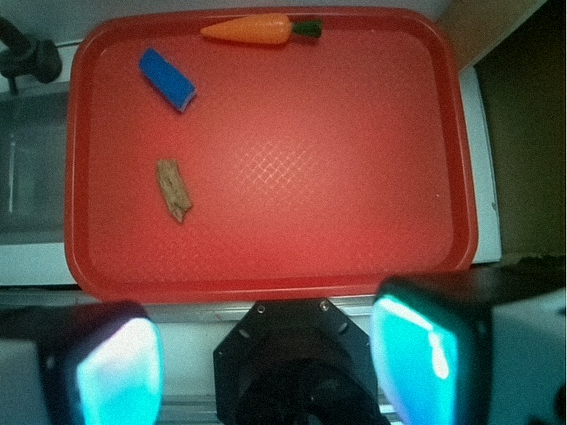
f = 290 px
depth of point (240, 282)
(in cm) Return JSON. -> {"result_cm": 28}
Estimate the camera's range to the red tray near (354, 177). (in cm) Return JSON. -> {"result_cm": 30}
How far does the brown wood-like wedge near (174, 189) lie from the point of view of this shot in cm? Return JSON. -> {"result_cm": 29}
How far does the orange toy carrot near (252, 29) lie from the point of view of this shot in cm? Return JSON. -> {"result_cm": 29}
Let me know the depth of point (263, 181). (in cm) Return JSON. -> {"result_cm": 30}
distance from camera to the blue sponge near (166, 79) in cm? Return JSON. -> {"result_cm": 29}
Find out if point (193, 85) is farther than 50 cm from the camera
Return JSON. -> {"result": false}
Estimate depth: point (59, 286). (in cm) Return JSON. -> {"result_cm": 29}
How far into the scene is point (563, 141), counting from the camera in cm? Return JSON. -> {"result_cm": 22}
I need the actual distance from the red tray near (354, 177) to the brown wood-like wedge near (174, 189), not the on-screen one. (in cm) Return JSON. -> {"result_cm": 18}
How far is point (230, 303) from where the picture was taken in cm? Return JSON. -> {"result_cm": 29}
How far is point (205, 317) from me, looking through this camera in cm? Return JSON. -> {"result_cm": 29}
